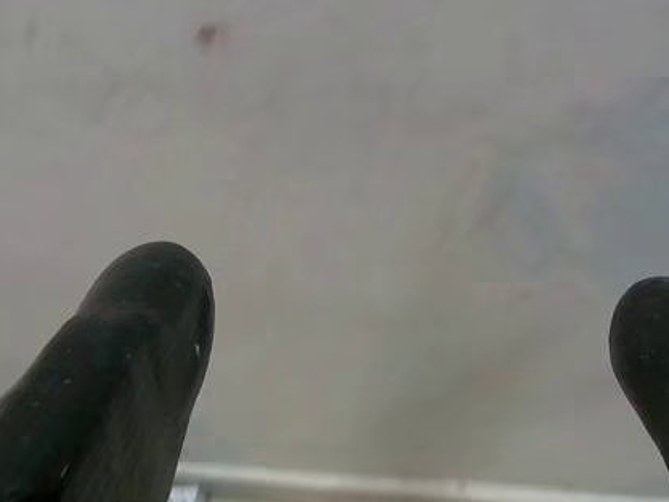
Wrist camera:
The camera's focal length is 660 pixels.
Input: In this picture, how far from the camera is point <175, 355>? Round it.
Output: Approximately 9cm.
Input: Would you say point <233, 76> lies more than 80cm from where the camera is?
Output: No.
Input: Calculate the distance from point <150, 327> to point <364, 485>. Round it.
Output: Estimated: 77cm.
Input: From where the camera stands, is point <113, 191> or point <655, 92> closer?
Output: That's point <655, 92>.
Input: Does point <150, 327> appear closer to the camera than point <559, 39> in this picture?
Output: Yes.
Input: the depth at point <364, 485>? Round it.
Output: 80cm from the camera.
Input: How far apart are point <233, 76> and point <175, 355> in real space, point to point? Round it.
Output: Close to 28cm.
